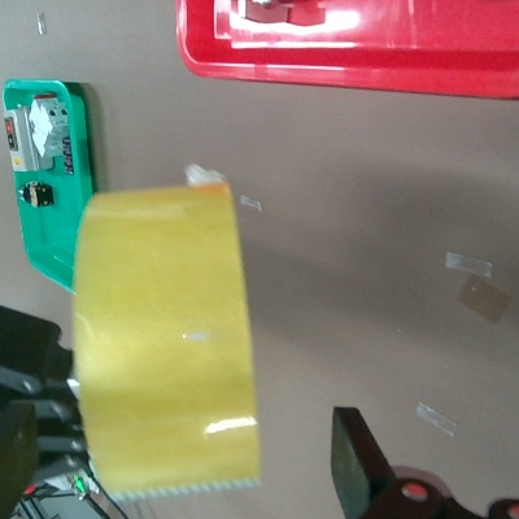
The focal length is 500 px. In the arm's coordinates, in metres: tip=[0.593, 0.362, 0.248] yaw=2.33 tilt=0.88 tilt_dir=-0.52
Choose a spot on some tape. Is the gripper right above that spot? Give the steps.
Tape: at (165, 337)
Spot straight below the gripper: (189, 417)
Gap right in the picture: about -0.004 m
Gap up in the picture: about 0.029 m
Picture right, in the arm's axes = (cos(yaw), sin(yaw)) = (cos(2.33), sin(2.33)) = (-0.688, 0.725)
Picture up, in the arm's axes = (-sin(yaw), cos(yaw)) = (-0.725, -0.688)
Move = gap right * picture right + gap up * picture up = -0.004 * (-0.688, 0.725) + 0.029 * (-0.725, -0.688) = (-0.018, -0.023) m
Goal = tip + move = (0.593, 0.362) + (-0.018, -0.023) = (0.575, 0.339) m
Distance to move = sqrt((-0.018)^2 + (-0.023)^2) = 0.029 m
Lined up (within 0.02 m)? 0.029 >= 0.02, so no
